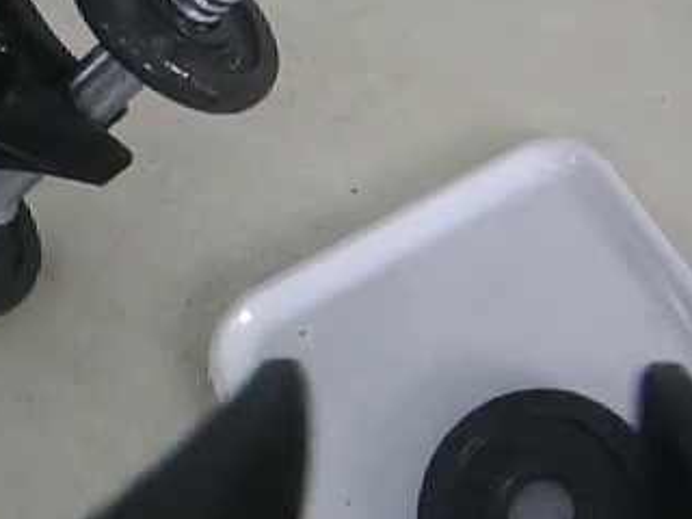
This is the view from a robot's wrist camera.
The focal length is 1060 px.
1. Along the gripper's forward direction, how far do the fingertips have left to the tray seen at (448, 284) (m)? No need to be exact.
0.32 metres ahead.
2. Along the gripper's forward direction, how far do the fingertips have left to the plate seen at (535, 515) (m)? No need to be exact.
0.23 metres ahead.
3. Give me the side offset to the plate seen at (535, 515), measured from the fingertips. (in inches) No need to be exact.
Maybe 1 inch right.
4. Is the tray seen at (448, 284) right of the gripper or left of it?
The tray seen at (448, 284)? left.
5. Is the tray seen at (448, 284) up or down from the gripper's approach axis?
It's down in the gripper's frame.
